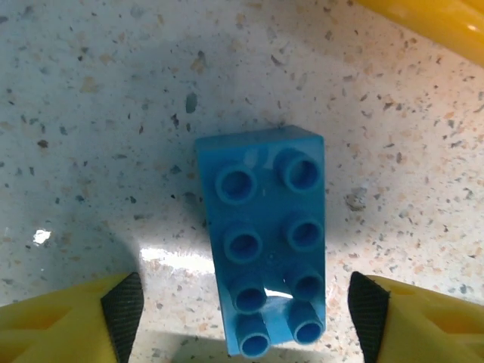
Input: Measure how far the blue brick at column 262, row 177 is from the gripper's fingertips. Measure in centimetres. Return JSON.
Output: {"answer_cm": 4.1}
